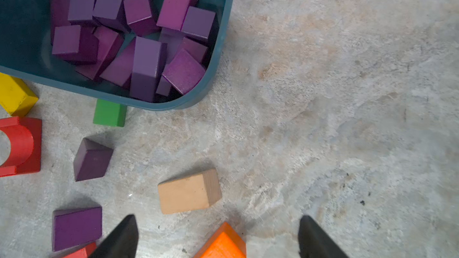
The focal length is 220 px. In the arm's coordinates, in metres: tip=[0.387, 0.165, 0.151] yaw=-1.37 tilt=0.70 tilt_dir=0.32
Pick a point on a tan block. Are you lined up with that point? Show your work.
Tan block: at (192, 192)
Spot straight below the gripper: (236, 188)
Error right in the picture: about -0.042 m
Error up in the picture: about -0.004 m
Picture right, in the arm's axes = (cos(yaw), sin(yaw)) = (cos(-1.37), sin(-1.37)) = (0.199, -0.980)
Picture up, in the arm's axes = (-sin(yaw), cos(yaw)) = (0.980, 0.199)
Move = error right * picture right + error up * picture up = -0.042 * (0.199, -0.980) + (-0.004) * (0.980, 0.199) = (-0.012, 0.040) m
New position = tip + move = (0.387, 0.165) + (-0.012, 0.040) = (0.375, 0.205) m
Length of the move = sqrt((-0.012)^2 + 0.040^2) = 0.042 m
Lined up (within 0.02 m)? 0.042 >= 0.02, so no
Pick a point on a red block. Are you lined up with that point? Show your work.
Red block: at (21, 128)
Spot straight below the gripper: (236, 188)
Error right in the picture: about -0.237 m
Error up in the picture: about 0.054 m
Picture right, in the arm's axes = (cos(yaw), sin(yaw)) = (cos(-1.37), sin(-1.37)) = (0.199, -0.980)
Picture up, in the arm's axes = (-sin(yaw), cos(yaw)) = (0.980, 0.199)
Move = error right * picture right + error up * picture up = -0.237 * (0.199, -0.980) + 0.054 * (0.980, 0.199) = (0.006, 0.243) m
New position = tip + move = (0.387, 0.165) + (0.006, 0.243) = (0.393, 0.408) m
Length of the move = sqrt(0.006^2 + 0.243^2) = 0.243 m
Lined up (within 0.02 m)? 0.243 >= 0.02, so no
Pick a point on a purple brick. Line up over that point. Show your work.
Purple brick: at (76, 225)
Spot straight below the gripper: (236, 188)
Error right in the picture: about -0.164 m
Error up in the picture: about -0.037 m
Picture right, in the arm's axes = (cos(yaw), sin(yaw)) = (cos(-1.37), sin(-1.37)) = (0.199, -0.980)
Picture up, in the arm's axes = (-sin(yaw), cos(yaw)) = (0.980, 0.199)
Move = error right * picture right + error up * picture up = -0.164 * (0.199, -0.980) + (-0.037) * (0.980, 0.199) = (-0.069, 0.153) m
New position = tip + move = (0.387, 0.165) + (-0.069, 0.153) = (0.318, 0.318) m
Length of the move = sqrt((-0.069)^2 + 0.153^2) = 0.168 m
Lined up before the move (within 0.02 m)? 0.168 >= 0.02, so no
